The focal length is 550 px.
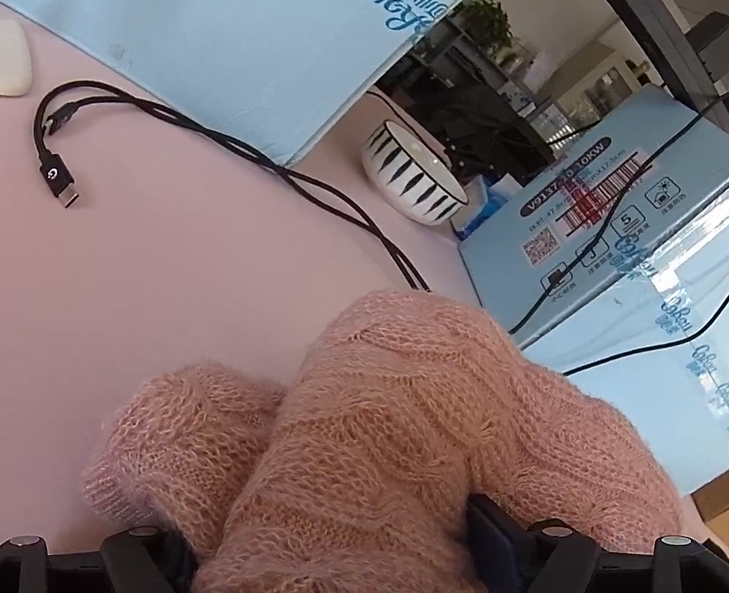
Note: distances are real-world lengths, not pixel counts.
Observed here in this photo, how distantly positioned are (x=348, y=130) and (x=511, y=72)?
11.797 ft

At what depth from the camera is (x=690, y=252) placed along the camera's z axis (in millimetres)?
381

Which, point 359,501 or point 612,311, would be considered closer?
point 359,501

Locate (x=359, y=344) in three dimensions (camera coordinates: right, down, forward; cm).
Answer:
(-0.1, 1.2, 13.2)

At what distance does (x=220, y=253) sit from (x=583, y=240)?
1.029ft

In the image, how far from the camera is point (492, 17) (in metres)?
3.438

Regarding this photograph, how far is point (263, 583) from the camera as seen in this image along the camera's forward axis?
84 millimetres

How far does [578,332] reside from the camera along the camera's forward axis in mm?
425

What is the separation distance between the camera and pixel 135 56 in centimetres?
29.5

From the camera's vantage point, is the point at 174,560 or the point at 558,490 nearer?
the point at 174,560

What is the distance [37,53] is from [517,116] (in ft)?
5.139

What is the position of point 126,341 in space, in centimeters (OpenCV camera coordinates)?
(-8.1, 1.4, 17.4)

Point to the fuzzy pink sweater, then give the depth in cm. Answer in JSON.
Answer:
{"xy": [388, 441], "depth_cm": 11.1}

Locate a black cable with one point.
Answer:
(234, 144)

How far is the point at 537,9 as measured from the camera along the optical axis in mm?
3527

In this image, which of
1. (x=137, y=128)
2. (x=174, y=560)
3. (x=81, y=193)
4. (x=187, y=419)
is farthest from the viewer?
(x=137, y=128)

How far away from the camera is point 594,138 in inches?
19.29

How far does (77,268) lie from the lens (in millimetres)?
178

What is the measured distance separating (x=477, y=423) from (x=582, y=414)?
0.043 meters
